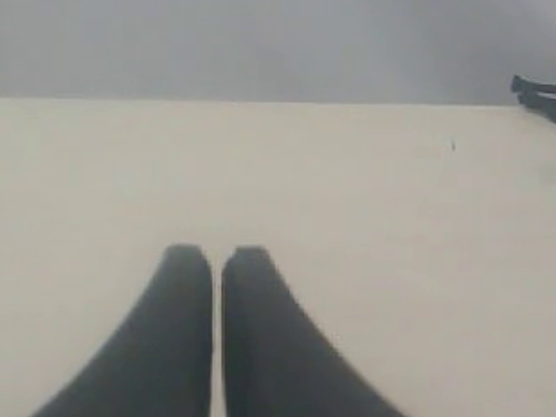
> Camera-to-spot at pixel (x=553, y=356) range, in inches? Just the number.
17.8
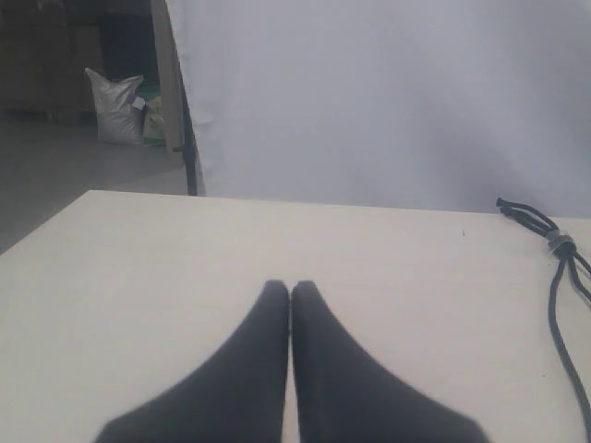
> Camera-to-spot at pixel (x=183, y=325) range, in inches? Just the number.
16.9
